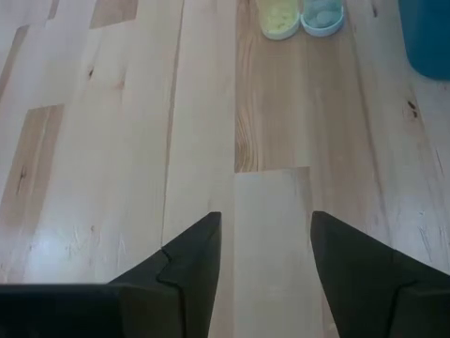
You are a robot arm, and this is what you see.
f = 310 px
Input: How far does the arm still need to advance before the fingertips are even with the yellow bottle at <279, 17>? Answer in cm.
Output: 14.4
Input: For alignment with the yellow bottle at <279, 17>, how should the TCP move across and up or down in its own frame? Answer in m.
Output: 0.018 to the right, then 0.082 up
